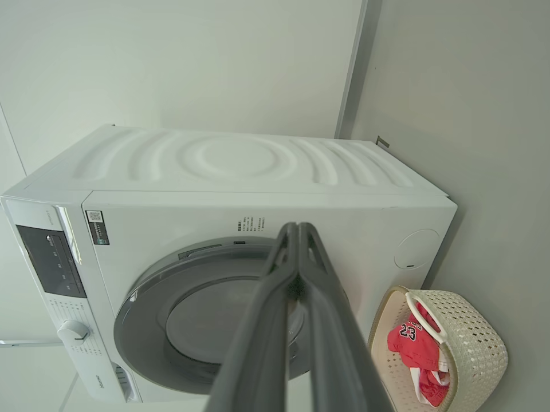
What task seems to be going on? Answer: The gripper seems to be helping with laundry at a washing machine.
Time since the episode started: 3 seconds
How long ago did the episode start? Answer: The episode started 3 seconds ago.
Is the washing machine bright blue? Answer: No, it's white
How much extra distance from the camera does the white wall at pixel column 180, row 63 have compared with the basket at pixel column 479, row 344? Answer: 0.445 m
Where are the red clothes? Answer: In the laundry basket
